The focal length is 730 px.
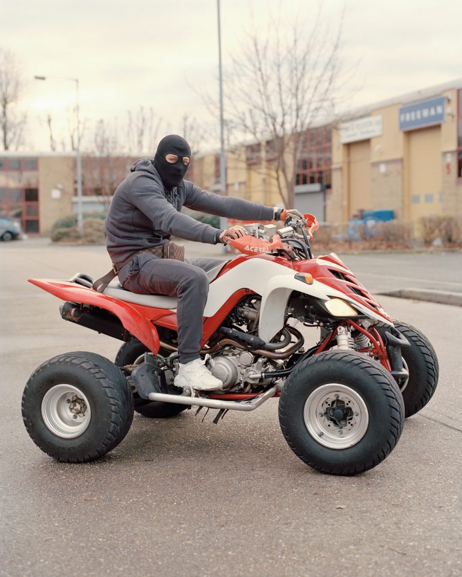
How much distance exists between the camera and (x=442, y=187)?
34.2 m

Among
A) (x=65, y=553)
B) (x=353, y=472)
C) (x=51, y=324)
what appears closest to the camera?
(x=65, y=553)

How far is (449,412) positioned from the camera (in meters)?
5.28

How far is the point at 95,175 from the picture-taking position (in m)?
58.3

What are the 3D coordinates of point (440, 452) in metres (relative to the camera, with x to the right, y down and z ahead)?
(1.24, 0.98, 4.35)

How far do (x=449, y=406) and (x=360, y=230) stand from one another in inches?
831

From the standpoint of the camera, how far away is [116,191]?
15.4ft

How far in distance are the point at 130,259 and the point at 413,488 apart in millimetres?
2144

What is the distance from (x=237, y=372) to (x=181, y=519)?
112cm

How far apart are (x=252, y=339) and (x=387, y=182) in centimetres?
3486

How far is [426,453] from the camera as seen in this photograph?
4332 mm

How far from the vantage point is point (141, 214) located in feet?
15.0

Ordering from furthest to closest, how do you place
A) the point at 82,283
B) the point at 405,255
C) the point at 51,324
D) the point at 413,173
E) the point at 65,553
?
the point at 413,173, the point at 405,255, the point at 51,324, the point at 82,283, the point at 65,553

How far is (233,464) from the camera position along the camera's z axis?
4.20 m

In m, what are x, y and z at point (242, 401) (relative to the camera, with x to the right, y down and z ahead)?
(0.06, 0.66, 4.27)

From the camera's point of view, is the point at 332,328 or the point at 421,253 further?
the point at 421,253

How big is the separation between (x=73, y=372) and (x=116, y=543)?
4.32ft

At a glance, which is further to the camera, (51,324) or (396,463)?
(51,324)

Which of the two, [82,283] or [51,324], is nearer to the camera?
[82,283]

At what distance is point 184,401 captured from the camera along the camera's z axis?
14.0 feet

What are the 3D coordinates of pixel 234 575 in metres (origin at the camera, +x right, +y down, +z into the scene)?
(0.01, 1.13, 2.88)

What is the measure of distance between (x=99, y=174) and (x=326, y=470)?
182ft

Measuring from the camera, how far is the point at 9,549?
125 inches
